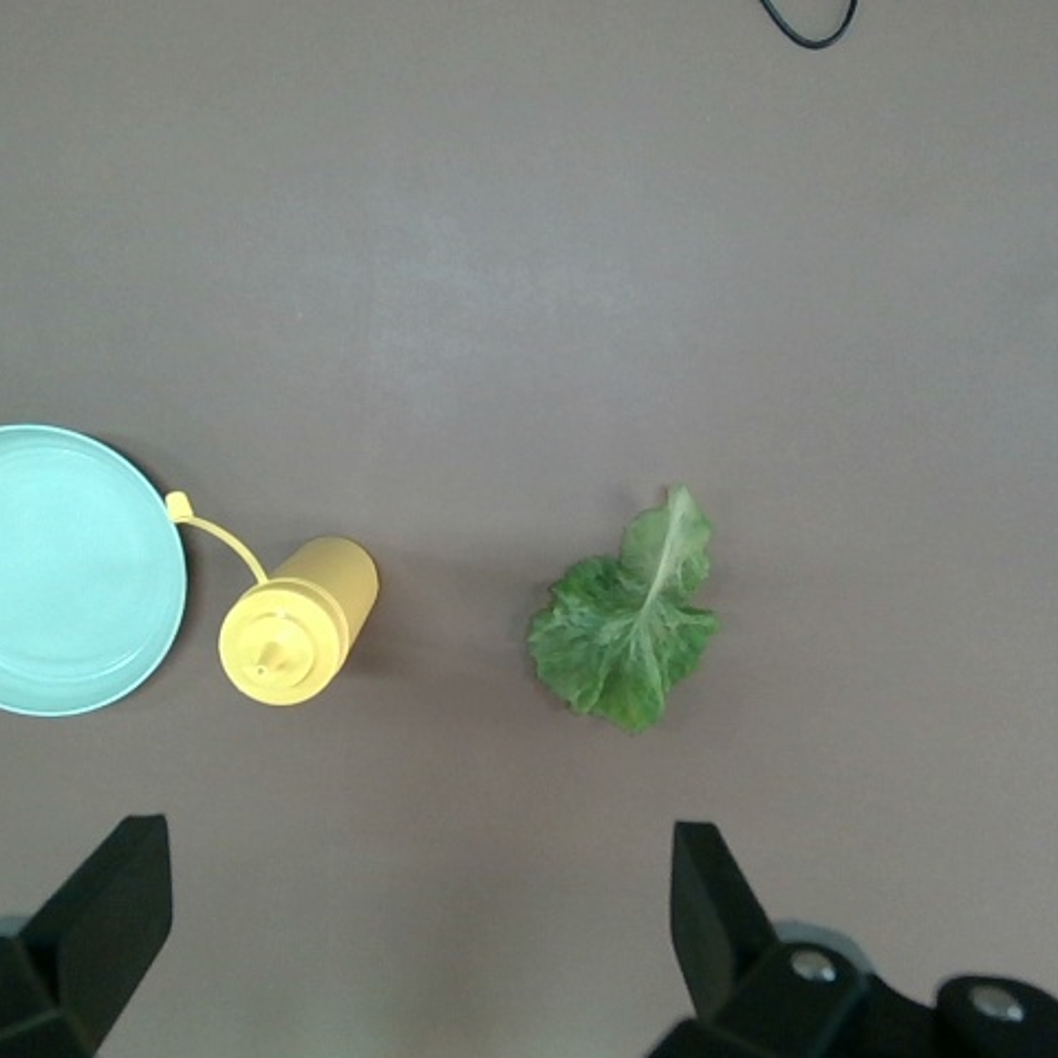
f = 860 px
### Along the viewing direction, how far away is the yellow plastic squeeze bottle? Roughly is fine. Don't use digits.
forty-two centimetres

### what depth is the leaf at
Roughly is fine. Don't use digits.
fifty-eight centimetres

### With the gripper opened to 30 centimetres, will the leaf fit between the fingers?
yes

